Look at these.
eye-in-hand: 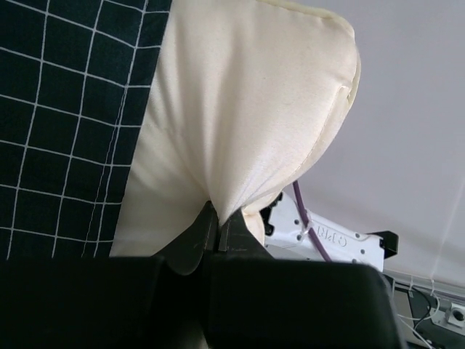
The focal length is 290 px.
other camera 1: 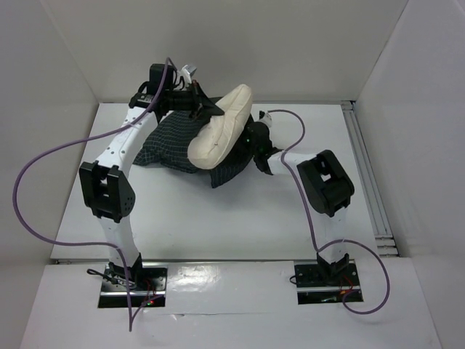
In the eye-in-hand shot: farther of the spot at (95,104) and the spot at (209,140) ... spot at (95,104)
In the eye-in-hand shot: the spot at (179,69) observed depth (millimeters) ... 168
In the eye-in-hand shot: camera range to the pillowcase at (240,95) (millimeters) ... 152
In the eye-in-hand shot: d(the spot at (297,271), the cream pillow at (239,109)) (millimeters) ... 125
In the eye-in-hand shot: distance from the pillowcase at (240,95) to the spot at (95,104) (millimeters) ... 95
